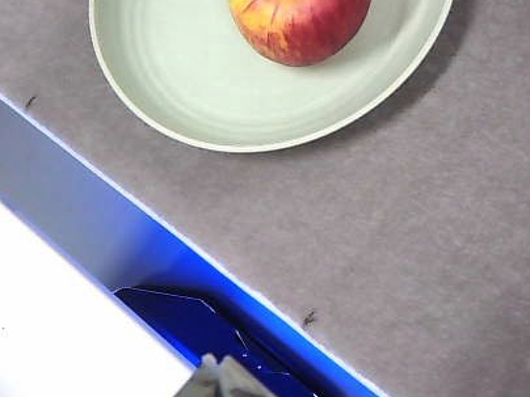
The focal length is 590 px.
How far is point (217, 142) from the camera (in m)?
0.324
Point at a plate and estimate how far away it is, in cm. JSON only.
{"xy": [184, 56], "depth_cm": 35.3}
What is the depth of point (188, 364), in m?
0.321
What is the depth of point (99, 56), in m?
0.346
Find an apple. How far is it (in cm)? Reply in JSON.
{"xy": [301, 0], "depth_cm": 27.0}
